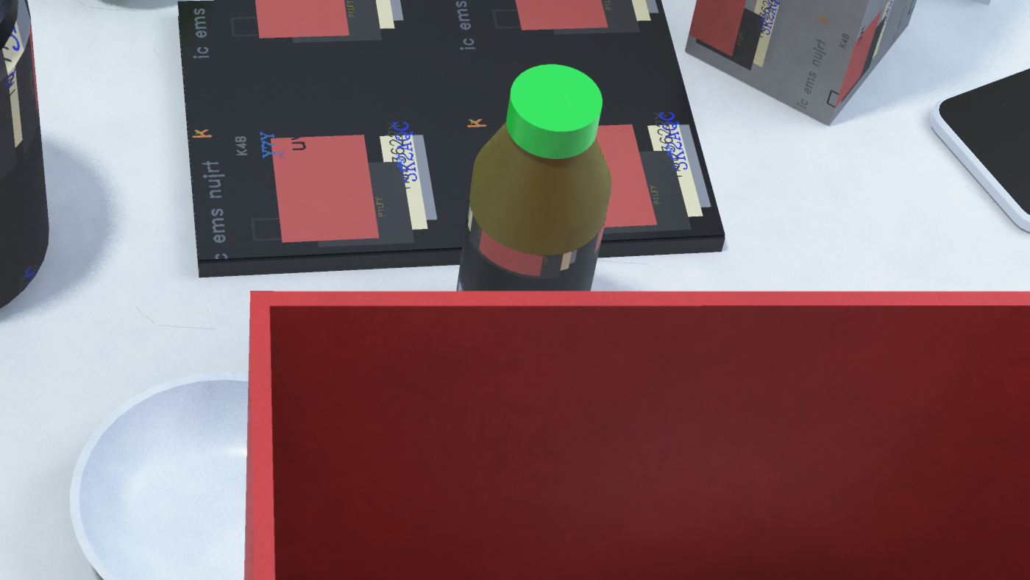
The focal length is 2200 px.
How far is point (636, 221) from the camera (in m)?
0.842
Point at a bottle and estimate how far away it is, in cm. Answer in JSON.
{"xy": [538, 190], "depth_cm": 72.2}
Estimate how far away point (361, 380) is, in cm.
55.7
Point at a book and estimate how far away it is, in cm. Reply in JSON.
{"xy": [408, 122], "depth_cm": 86.2}
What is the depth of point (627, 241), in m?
0.836
